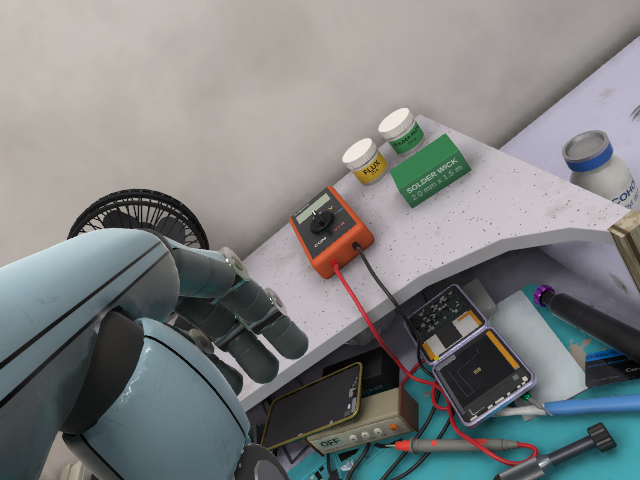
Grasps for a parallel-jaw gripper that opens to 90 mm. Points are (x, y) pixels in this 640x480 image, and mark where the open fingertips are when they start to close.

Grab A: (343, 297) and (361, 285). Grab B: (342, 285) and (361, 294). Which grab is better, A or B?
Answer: A

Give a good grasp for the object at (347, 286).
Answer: [[343, 300], [363, 284]]

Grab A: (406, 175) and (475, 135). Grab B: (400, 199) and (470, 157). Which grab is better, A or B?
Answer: B

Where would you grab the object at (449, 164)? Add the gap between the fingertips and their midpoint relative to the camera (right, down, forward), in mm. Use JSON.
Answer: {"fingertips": [[397, 193], [470, 157]], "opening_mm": 90, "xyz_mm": [126, -71, 575]}

